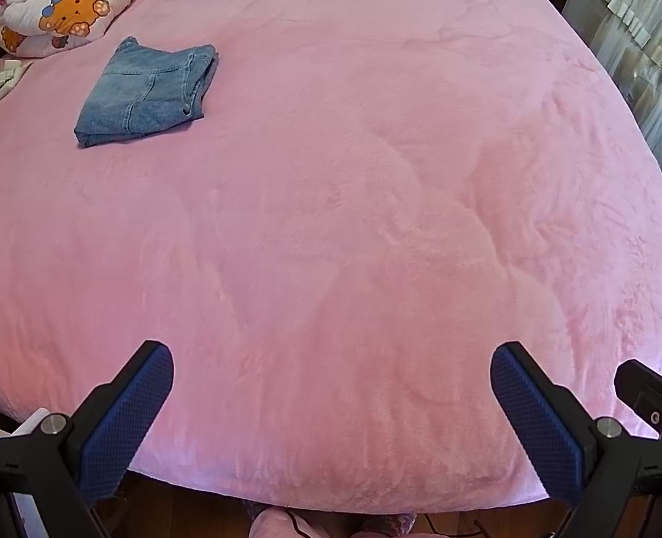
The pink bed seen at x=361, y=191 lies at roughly 48 cm from the camera.
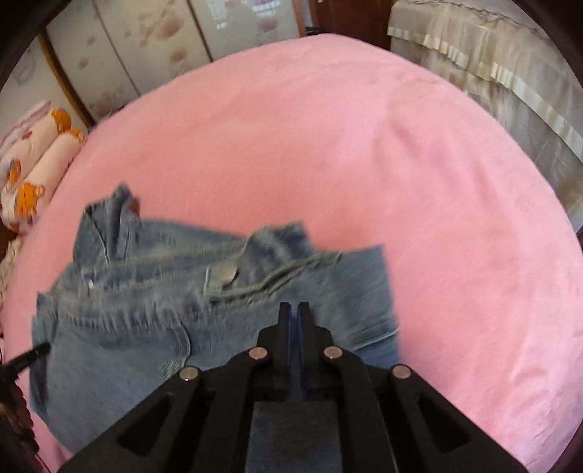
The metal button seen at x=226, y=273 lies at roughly 15 cm from the camera.
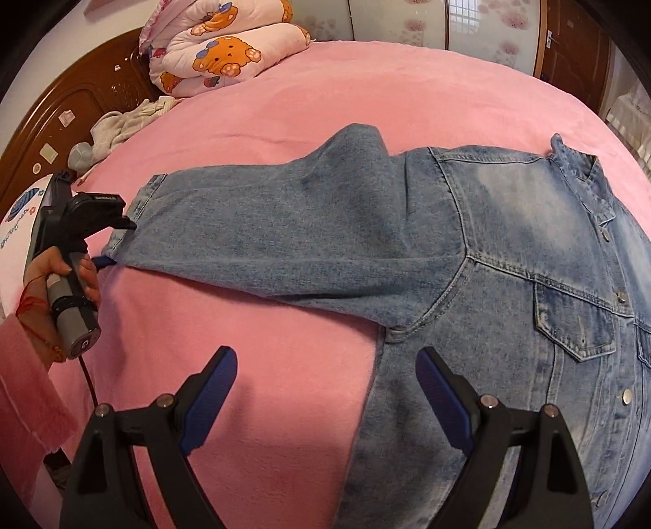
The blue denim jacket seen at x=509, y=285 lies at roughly 15 cm from the camera.
